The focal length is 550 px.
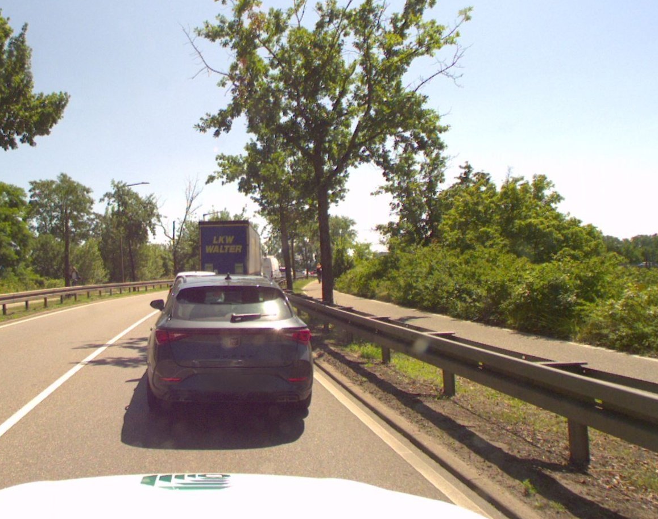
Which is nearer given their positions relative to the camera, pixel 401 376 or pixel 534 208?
pixel 401 376

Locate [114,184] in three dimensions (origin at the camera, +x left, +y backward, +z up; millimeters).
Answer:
(14996, -36403, 5299)

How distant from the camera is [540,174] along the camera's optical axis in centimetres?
2147

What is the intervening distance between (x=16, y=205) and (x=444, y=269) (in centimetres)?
3764

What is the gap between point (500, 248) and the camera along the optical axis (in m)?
17.9

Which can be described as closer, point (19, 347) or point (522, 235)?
point (19, 347)

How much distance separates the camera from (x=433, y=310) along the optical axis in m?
16.4

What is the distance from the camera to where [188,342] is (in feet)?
16.2

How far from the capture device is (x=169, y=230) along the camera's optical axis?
48689 millimetres

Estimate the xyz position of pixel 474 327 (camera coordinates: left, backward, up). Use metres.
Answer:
(-2.78, -12.61, -1.40)

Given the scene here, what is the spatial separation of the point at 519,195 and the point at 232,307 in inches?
639

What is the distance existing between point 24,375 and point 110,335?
482cm

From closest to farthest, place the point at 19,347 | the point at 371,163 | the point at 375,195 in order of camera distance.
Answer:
1. the point at 19,347
2. the point at 371,163
3. the point at 375,195

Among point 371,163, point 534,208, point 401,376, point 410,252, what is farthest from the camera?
point 410,252

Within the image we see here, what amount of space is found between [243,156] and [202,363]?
23.7 meters

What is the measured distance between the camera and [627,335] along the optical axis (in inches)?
380

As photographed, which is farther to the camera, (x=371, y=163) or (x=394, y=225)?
(x=394, y=225)

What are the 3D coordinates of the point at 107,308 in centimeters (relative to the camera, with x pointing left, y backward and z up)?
(878, -2059, -193)

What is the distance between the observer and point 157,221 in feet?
128

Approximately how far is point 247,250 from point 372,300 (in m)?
8.46

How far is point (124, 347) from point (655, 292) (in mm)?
8522

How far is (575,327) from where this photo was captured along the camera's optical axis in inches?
424

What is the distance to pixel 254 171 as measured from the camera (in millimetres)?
25213
